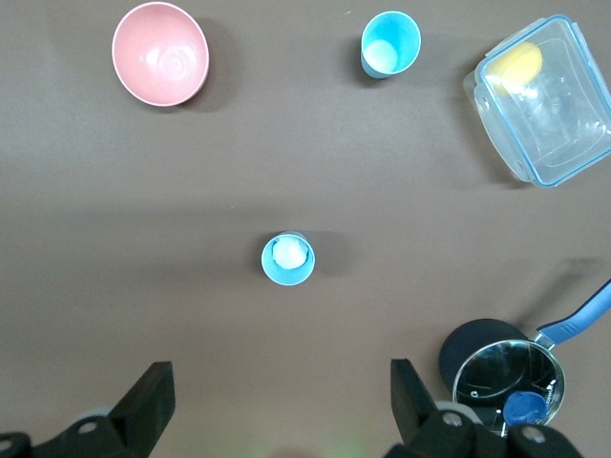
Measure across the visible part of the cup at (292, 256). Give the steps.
Real span ≈ 8.3 cm
Edges: (263, 271), (311, 247)
Span in the image = √((311 − 263)² + (271 − 247)²) = 54 px
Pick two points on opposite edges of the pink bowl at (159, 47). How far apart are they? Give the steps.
Real span ≈ 13.3 cm
Edges: (112, 53), (208, 53)
Span in the image = 208 − 112 = 96 px
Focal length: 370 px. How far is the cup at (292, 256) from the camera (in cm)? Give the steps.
Depth = focal length × real span / span in the image = 370 × 8.3 / 54 = 56.9 cm
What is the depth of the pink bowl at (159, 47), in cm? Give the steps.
Depth = focal length × real span / span in the image = 370 × 13.3 / 96 = 51.3 cm
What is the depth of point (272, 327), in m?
0.640
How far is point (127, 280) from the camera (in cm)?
62.7
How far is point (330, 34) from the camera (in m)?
0.543
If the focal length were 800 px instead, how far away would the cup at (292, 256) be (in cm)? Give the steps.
Depth = focal length × real span / span in the image = 800 × 8.3 / 54 = 123.0 cm
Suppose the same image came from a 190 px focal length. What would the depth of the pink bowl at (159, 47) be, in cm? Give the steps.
Depth = focal length × real span / span in the image = 190 × 13.3 / 96 = 26.3 cm
